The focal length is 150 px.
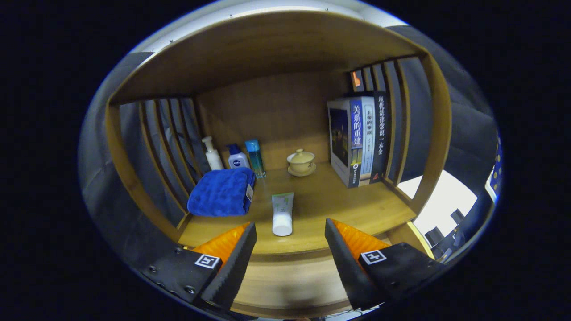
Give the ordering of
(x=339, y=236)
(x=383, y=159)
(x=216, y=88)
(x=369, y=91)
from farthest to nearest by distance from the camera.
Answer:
(x=216, y=88), (x=383, y=159), (x=369, y=91), (x=339, y=236)

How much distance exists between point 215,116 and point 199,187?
0.270 meters

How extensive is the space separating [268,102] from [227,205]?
36.2 cm

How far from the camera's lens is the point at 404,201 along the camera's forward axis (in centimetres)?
25.3

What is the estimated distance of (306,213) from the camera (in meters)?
0.300

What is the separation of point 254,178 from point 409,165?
1100 millimetres

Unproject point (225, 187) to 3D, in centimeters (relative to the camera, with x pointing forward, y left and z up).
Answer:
(34.6, 16.4, -6.0)

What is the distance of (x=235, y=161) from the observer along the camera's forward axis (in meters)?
0.445

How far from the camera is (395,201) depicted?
269 mm

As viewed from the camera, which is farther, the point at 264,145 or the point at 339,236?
the point at 264,145

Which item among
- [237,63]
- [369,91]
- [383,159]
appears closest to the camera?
[237,63]

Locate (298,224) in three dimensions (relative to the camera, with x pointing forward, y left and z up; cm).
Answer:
(27.4, -1.8, -13.3)

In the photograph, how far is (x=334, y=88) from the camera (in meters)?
0.404

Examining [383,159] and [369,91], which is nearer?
[369,91]

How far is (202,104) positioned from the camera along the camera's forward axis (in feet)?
1.287

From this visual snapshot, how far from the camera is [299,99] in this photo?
420mm

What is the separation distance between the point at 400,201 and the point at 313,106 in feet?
1.335

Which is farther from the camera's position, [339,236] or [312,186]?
[312,186]

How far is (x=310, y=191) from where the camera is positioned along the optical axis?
0.374 m

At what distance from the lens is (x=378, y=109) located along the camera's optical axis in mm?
259

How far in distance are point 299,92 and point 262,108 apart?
0.439ft

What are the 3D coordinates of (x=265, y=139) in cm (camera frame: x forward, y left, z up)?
(47.3, 8.1, 10.4)

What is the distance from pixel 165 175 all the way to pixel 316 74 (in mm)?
544
